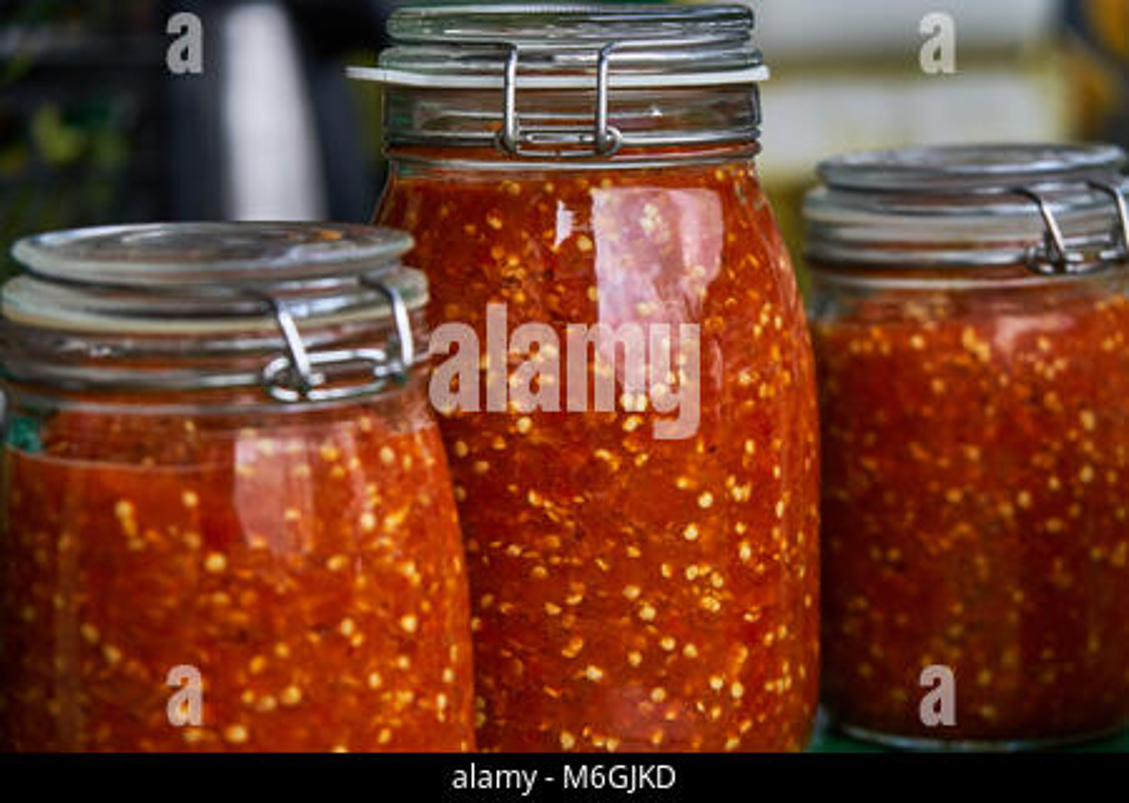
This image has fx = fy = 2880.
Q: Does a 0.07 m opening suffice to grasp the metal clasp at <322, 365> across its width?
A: Yes
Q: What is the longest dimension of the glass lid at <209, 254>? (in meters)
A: The estimated length of the glass lid at <209, 254> is 0.095 m.
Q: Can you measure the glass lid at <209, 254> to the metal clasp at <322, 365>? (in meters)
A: A string stretched from the glass lid at <209, 254> to the metal clasp at <322, 365> would measure 0.040 m.
